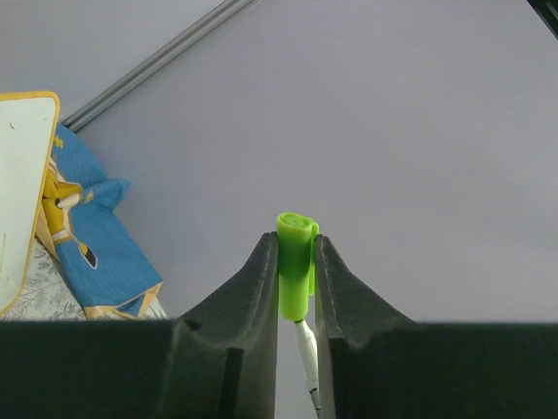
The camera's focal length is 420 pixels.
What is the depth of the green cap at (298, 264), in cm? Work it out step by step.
Real span ≈ 3.8 cm
Edge pixels: (298, 214), (298, 319)
Span in pixels = 319 − 214 = 105 px
Depth = focal length × real span / span in pixels = 420 × 3.8 / 105 = 15.2 cm
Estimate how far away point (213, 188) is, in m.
0.906
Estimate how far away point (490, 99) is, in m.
0.804
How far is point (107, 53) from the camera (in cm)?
83.2
